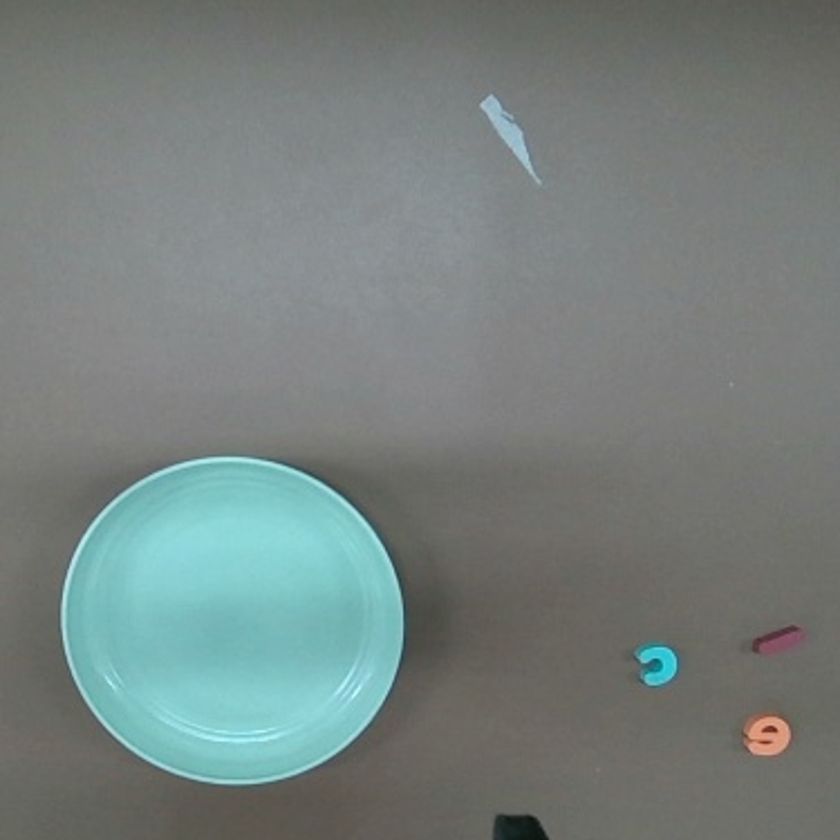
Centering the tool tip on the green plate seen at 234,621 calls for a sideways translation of 0.026 meters left.
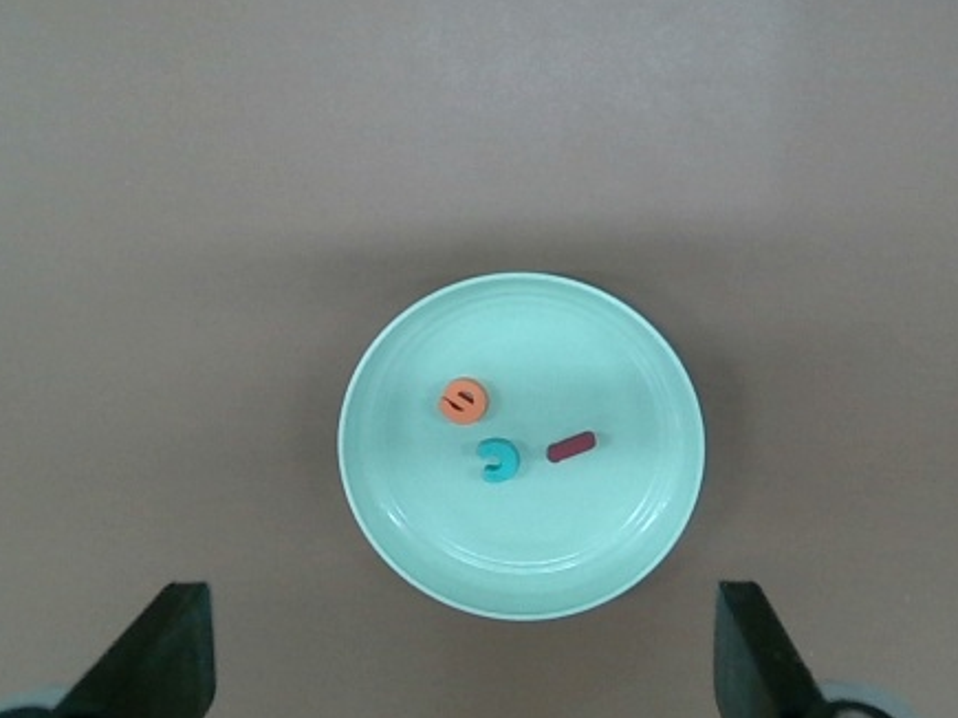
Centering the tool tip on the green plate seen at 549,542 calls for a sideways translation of 0.027 meters right.
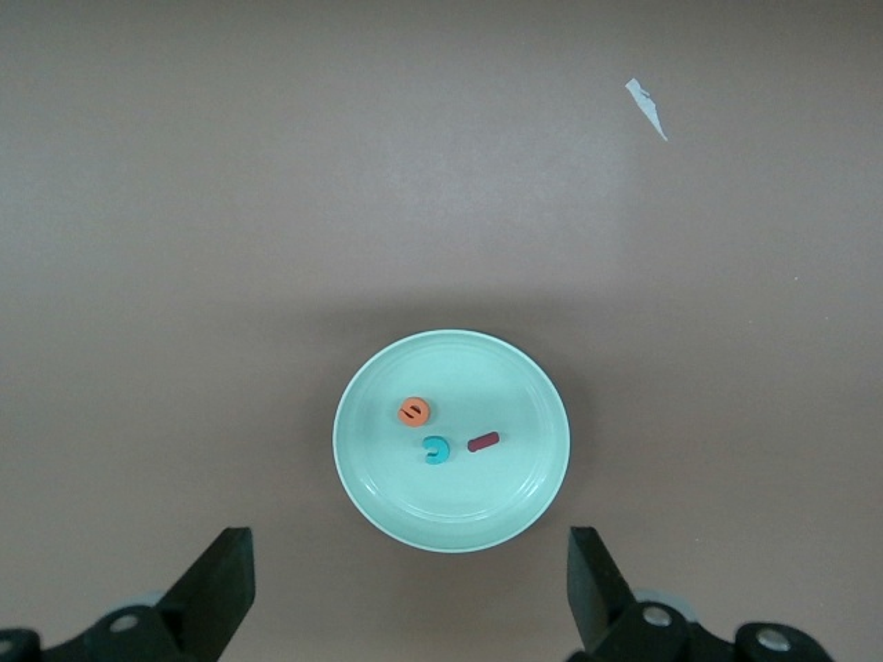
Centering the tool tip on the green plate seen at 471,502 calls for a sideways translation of 0.032 meters right.
